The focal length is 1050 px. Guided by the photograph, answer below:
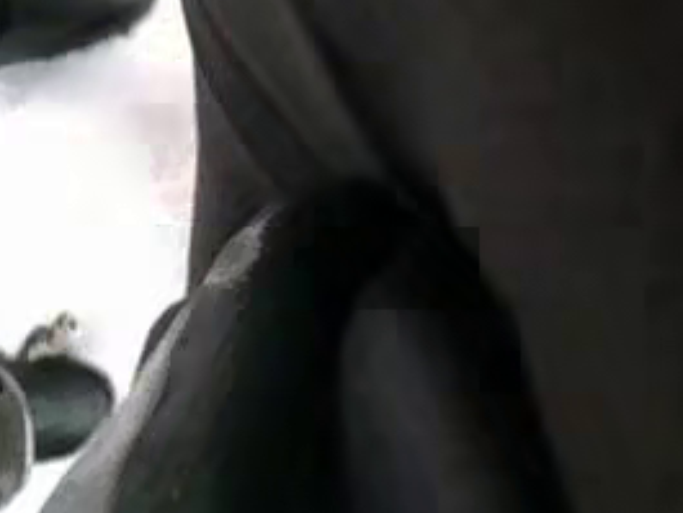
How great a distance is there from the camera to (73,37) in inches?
27.81

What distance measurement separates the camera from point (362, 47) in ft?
0.253

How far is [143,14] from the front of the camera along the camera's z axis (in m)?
0.726

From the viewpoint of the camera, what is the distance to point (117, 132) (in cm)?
72.4

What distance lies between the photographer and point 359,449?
0.240 ft

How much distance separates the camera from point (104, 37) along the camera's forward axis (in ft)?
2.367

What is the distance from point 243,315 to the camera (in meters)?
0.071

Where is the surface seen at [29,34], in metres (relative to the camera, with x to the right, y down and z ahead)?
(-0.199, -0.144, 0.690)

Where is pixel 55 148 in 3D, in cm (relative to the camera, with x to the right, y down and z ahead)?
(-18.8, -7.3, 71.8)

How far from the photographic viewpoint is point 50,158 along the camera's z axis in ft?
2.354

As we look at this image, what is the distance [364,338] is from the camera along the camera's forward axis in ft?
0.242
